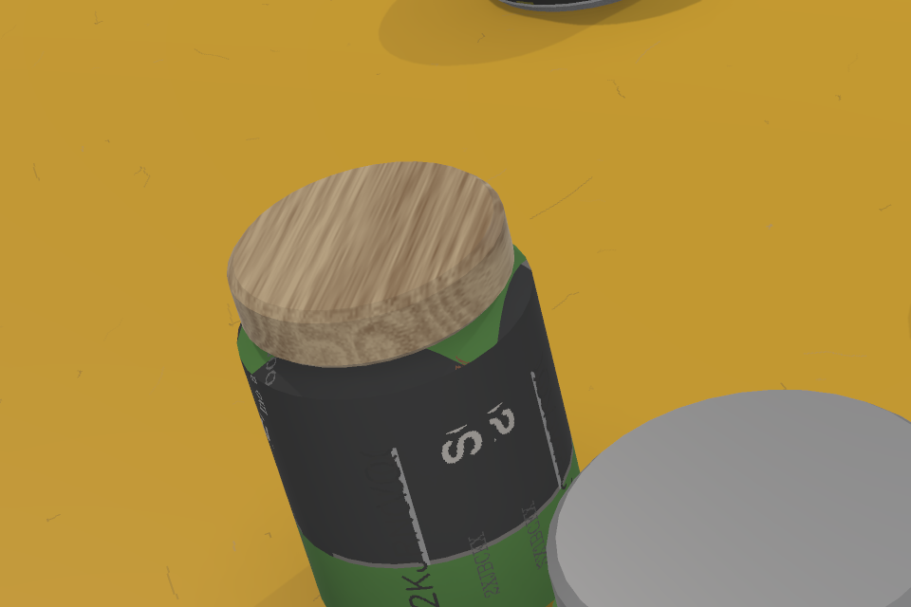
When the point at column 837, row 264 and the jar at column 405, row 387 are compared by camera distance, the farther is the point at column 837, row 264.
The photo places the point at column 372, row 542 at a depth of 0.48 meters.
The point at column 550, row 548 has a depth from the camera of 0.35 meters.
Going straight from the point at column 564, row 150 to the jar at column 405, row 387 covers 0.24 meters.
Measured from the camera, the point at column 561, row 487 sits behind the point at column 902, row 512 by 0.15 meters.
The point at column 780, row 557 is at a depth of 0.34 meters.
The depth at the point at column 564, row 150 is 0.68 meters.
